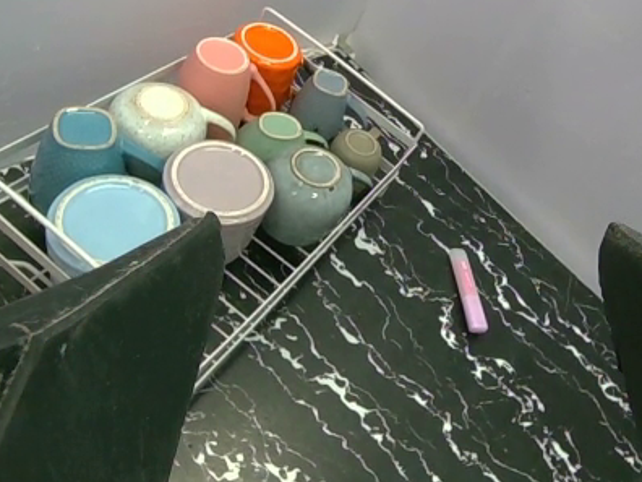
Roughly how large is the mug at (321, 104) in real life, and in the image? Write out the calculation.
Actual size: about 7.4 cm
Edges: (310, 128), (337, 73)
Size in the image = sqrt((337 - 310)^2 + (128 - 73)^2) = 61 px
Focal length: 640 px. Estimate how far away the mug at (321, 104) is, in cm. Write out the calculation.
Depth = focal length * actual size / size in the image = 640 * 7.4 / 61 = 77.6 cm
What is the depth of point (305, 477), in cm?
57.5
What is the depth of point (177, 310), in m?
0.12
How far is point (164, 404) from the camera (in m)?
0.12
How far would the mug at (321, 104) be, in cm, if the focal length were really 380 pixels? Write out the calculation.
Depth = focal length * actual size / size in the image = 380 * 7.4 / 61 = 46.1 cm
